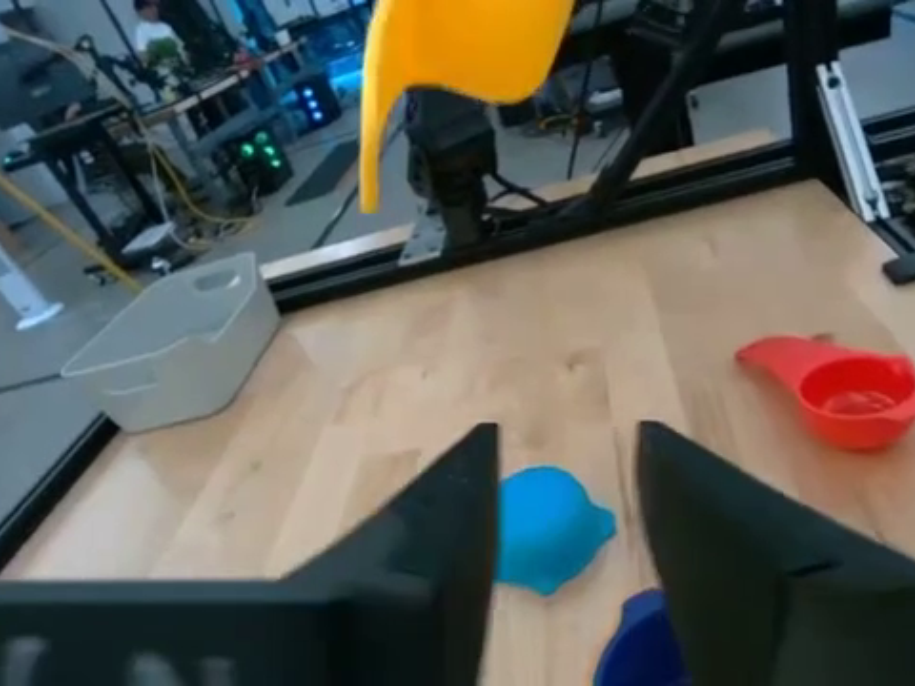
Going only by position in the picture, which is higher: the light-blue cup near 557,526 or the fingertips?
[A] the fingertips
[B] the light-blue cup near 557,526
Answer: A
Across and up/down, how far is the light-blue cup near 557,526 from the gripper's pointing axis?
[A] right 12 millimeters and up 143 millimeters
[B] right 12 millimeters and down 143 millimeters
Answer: B
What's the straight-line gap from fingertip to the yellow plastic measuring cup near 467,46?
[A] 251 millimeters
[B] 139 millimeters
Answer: B
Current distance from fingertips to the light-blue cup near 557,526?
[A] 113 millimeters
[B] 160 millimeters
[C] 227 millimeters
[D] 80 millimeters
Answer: C
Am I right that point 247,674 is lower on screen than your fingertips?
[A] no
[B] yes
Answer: B
